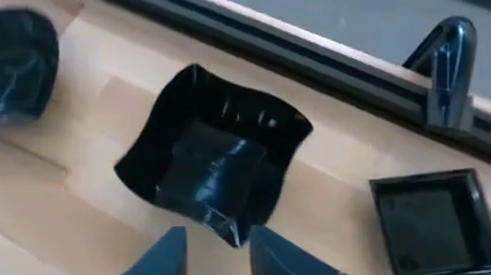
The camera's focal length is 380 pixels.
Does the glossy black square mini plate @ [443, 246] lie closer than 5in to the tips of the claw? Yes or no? no
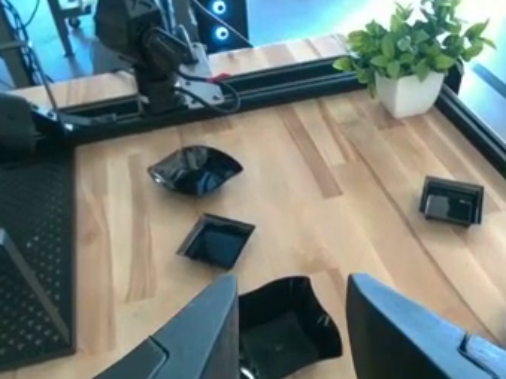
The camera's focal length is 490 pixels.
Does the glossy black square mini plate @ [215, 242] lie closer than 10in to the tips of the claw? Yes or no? no
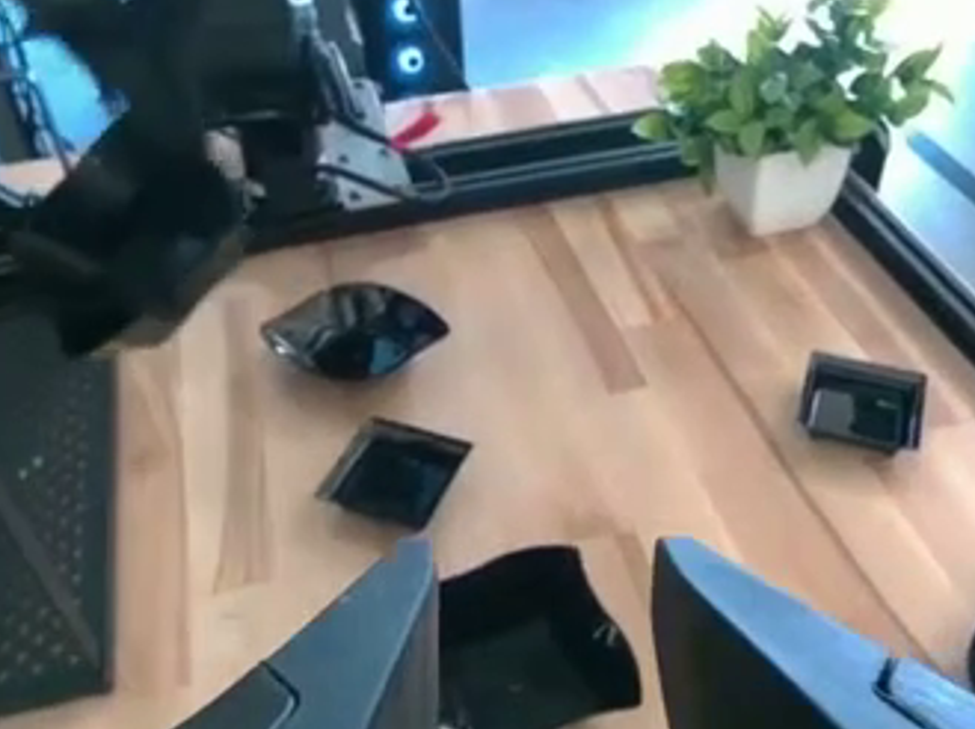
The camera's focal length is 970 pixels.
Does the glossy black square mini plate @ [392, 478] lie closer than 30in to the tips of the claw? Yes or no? yes
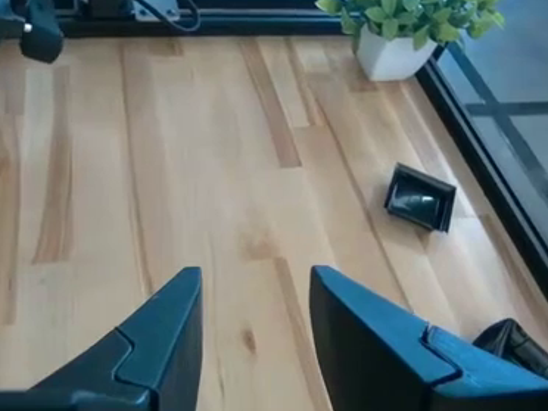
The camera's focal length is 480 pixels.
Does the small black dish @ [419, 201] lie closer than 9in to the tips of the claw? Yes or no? no
